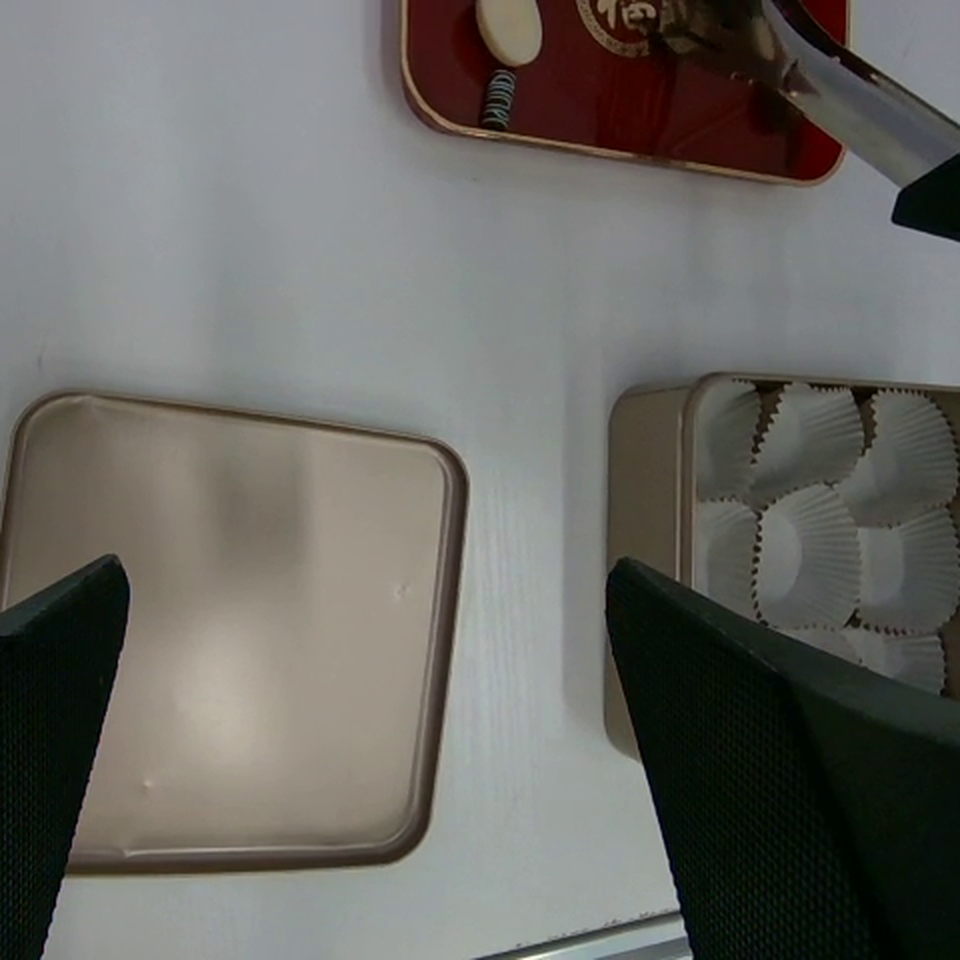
The distance from the fingertips to the glossy red tray located at (x=607, y=95) is 32.2 centimeters.
The gripper's remaining advance to be level with the smooth tan lid located at (x=287, y=549) is 10.9 centimeters.
To bring the tool in line with the smooth tan lid located at (x=287, y=549), nudge it left.
